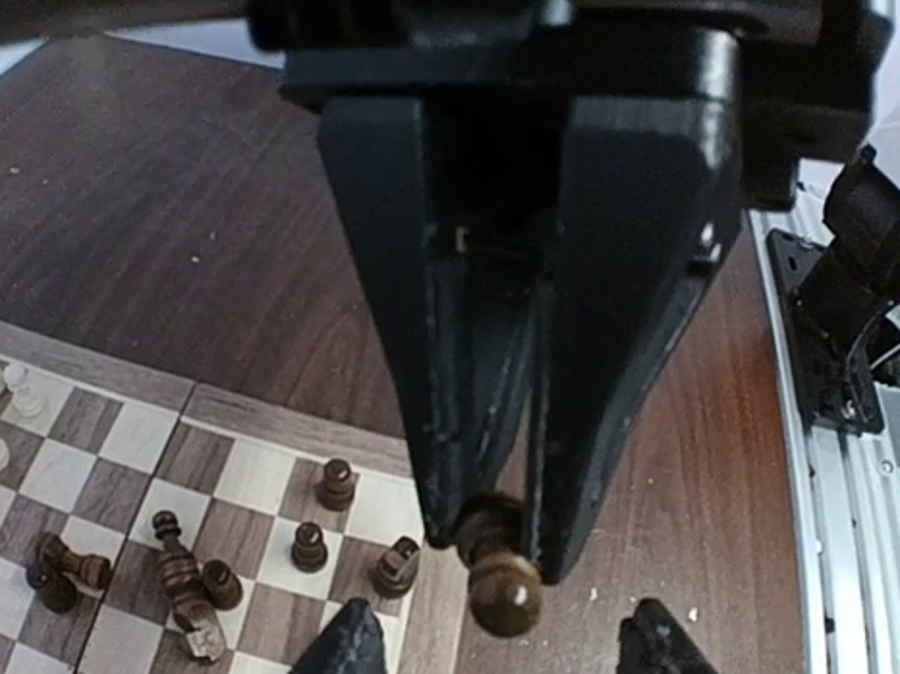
In the left-right direction, the board near (128, 443) is displaced from the claw by 16.9 centimeters to the left.
Along the gripper's pointing direction, the board near (128, 443) lies ahead of the fingertips by 14.1 centimeters.
